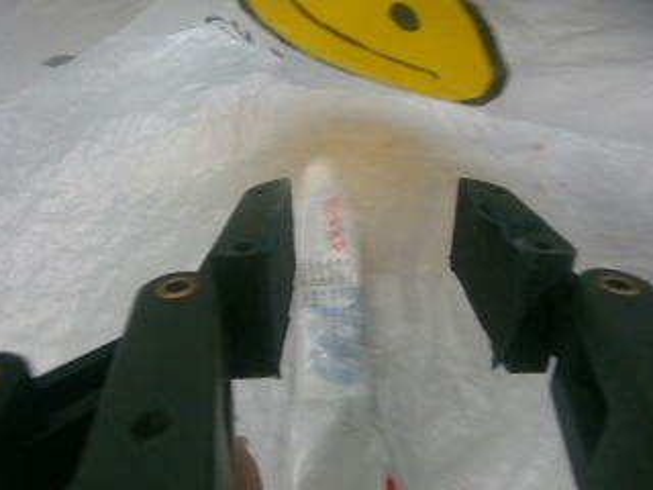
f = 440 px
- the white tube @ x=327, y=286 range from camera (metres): 0.15
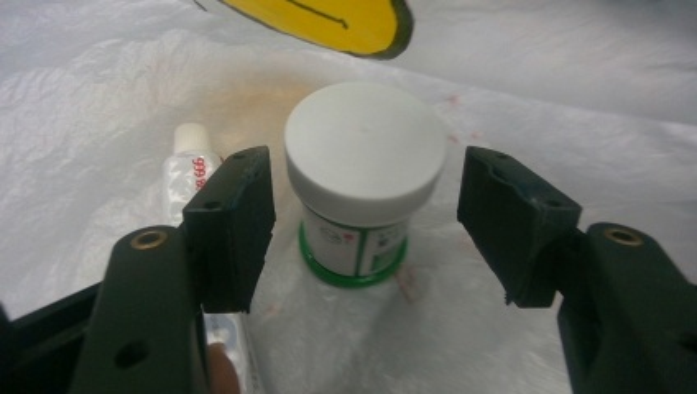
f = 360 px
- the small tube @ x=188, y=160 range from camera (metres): 0.12
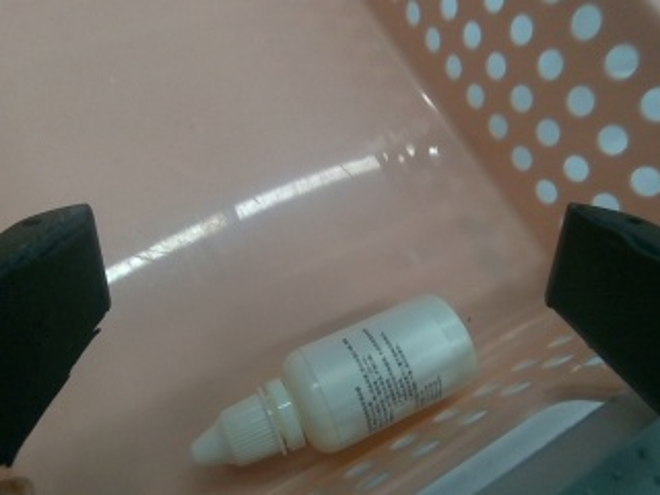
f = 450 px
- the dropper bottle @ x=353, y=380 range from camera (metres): 0.12
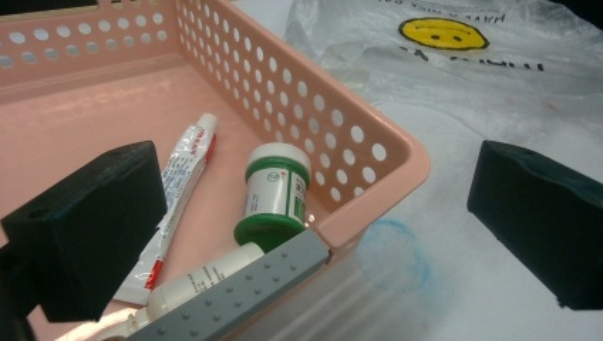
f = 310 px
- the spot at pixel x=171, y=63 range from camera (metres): 0.30
